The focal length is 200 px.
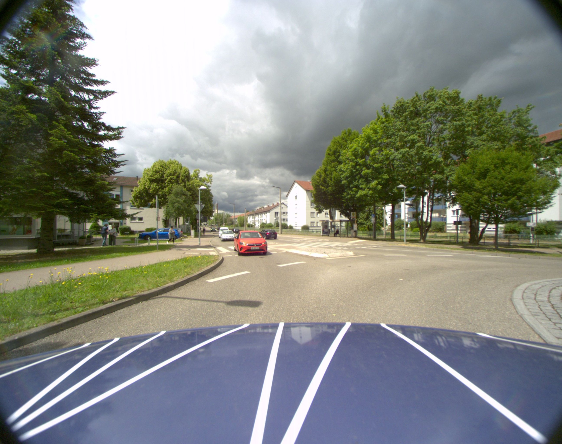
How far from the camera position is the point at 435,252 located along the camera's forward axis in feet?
44.8

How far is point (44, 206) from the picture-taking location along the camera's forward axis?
9.31 metres

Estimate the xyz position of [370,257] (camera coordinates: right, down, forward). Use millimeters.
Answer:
(4913, 1839, 11029)

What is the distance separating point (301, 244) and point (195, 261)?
12626mm

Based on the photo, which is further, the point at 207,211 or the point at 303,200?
the point at 303,200

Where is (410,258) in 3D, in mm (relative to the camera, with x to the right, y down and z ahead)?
(7028, 1875, 10795)

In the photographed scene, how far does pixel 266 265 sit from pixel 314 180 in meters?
20.0

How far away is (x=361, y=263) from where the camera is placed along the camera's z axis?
8.83 metres

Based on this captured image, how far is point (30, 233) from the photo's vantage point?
13288 millimetres

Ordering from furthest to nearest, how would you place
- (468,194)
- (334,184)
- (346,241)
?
(334,184) > (346,241) > (468,194)

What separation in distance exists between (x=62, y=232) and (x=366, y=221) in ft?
133

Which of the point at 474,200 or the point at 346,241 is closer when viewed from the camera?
the point at 474,200

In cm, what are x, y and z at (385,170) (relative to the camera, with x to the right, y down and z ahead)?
(1066, -546, 2027)

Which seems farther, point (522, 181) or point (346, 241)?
point (346, 241)

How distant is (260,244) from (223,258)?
2230 mm

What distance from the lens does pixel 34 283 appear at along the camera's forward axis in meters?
5.64

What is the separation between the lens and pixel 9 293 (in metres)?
4.86

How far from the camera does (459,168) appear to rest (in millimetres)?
14257

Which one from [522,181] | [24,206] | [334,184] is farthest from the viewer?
[334,184]

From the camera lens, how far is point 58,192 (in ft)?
32.5

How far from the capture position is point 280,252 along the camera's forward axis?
13478 mm

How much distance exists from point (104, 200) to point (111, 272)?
6417 millimetres

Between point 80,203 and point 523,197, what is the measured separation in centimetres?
2499
